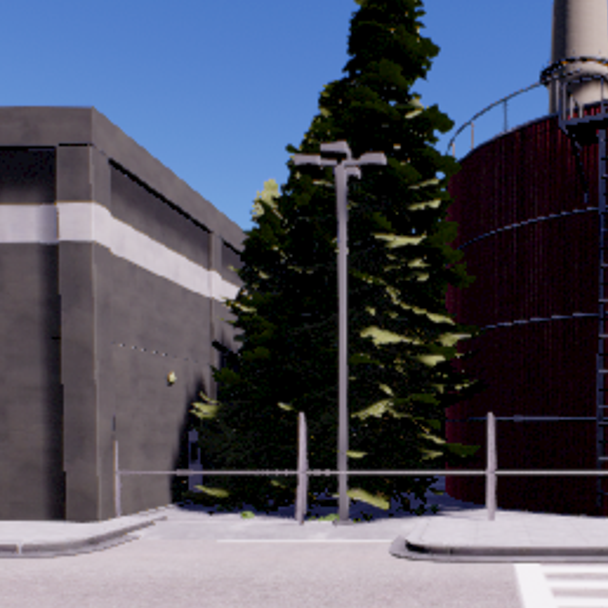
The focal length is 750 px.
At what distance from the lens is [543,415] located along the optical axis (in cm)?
2251

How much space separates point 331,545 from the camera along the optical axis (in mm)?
17468

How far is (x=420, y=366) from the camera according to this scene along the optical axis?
22.7 meters

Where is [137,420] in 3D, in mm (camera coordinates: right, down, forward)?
(-4899, 3704, 24137)

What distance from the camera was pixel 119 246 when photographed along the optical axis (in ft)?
78.8

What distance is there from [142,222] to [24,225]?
3.74m

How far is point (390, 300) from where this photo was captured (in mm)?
24127

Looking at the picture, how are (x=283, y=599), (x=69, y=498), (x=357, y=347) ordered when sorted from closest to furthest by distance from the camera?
(x=283, y=599) < (x=69, y=498) < (x=357, y=347)

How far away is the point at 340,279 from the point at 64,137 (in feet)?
26.0

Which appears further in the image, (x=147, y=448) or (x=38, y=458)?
(x=147, y=448)

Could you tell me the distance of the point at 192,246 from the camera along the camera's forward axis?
29559 millimetres

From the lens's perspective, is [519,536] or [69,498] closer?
[519,536]

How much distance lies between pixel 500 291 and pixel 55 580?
1617 centimetres

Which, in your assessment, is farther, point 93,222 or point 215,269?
point 215,269

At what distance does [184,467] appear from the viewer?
89.6ft

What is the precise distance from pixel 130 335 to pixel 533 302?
12.3m

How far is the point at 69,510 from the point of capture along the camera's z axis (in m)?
21.2

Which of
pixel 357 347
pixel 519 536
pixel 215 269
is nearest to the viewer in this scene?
pixel 519 536

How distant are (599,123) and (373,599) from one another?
15264 millimetres

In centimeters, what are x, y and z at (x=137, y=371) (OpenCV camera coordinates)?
(-486, 223, 2444)

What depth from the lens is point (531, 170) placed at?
24130 millimetres

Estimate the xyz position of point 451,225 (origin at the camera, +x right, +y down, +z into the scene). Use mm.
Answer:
(5023, -2539, 25801)

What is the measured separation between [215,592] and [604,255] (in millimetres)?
15176
